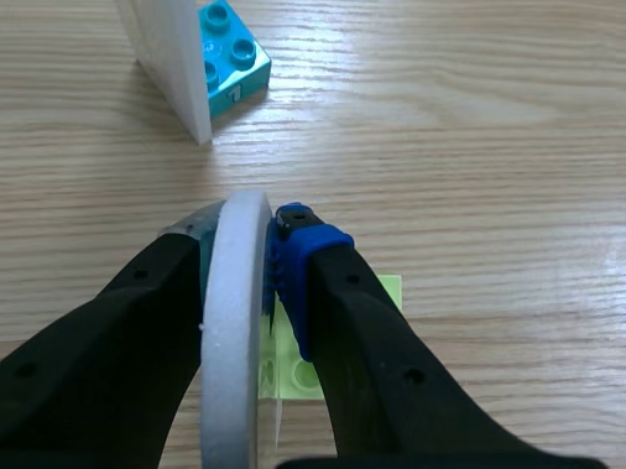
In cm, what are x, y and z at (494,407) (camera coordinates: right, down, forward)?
(7.4, 7.1, 20.1)

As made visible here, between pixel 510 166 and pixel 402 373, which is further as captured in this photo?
pixel 510 166

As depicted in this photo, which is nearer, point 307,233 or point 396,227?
point 307,233

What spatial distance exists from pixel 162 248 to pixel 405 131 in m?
0.144

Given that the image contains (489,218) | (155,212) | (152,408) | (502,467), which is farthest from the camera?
(489,218)

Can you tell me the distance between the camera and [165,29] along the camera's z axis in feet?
0.403

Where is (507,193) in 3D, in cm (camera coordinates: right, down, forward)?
(8.7, -1.8, 21.7)

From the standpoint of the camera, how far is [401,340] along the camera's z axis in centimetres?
7.2

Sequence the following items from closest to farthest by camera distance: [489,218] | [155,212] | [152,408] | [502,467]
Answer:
[502,467], [152,408], [155,212], [489,218]

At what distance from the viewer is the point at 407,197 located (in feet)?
0.687

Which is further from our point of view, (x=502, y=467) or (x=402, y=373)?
(x=402, y=373)

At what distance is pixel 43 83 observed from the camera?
0.633 feet

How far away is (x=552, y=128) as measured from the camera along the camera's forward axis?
0.225 m

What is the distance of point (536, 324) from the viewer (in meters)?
0.209

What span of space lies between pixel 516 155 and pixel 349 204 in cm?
8.3

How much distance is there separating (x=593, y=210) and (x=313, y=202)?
0.427ft

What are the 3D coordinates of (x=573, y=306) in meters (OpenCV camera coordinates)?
(0.114, 0.031, 0.213)

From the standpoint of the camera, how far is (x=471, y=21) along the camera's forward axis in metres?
0.228

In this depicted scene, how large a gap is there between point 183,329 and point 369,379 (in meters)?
0.047

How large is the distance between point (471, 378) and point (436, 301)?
0.112 feet

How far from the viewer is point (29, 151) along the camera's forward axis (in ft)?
0.618

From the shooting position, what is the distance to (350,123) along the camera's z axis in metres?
0.211
